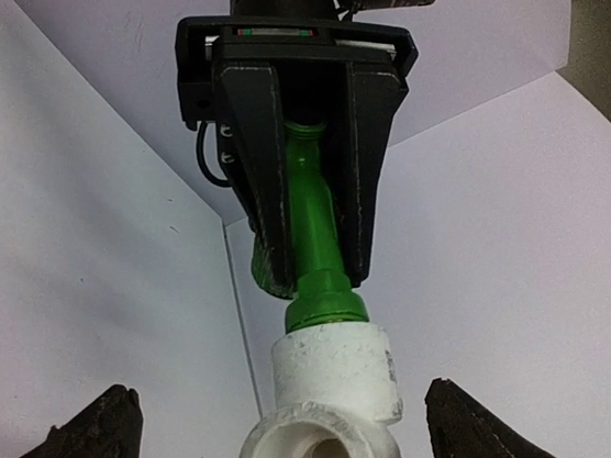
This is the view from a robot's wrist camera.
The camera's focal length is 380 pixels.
The point at (295, 193) sits 5.1 inches from the camera.
The estimated depth of the point at (207, 397) from the camera is 18.3 inches.
Looking through the camera, the point at (24, 88) is about 13.6 inches away.
With the point at (347, 336) set to zero depth, the point at (222, 103) sits at 1.1 inches.
Straight-line distance, the point at (222, 103) to the point at (44, 174): 13.2 inches.
Seen from the camera, the point at (44, 174) lies at a depth of 13.5 inches.
The estimated depth of the point at (598, 147) from the camera is 24.9 inches.
The segment joining the point at (598, 147) and the point at (207, 397) has a length of 34.3 inches.
